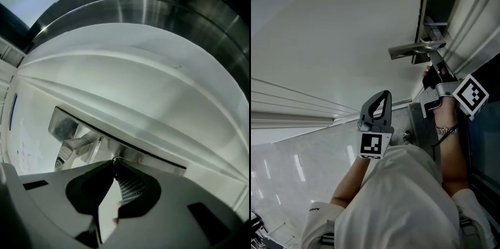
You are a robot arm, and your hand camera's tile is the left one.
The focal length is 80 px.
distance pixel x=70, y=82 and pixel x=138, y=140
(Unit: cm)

16.6 centimetres

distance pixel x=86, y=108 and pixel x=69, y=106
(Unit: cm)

7.5 centimetres

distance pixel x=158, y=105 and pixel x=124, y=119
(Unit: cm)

5.0 centimetres

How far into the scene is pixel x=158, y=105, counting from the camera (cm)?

9.5 centimetres

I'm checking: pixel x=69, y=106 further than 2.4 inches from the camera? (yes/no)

yes

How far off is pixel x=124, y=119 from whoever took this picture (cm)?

10.7 centimetres

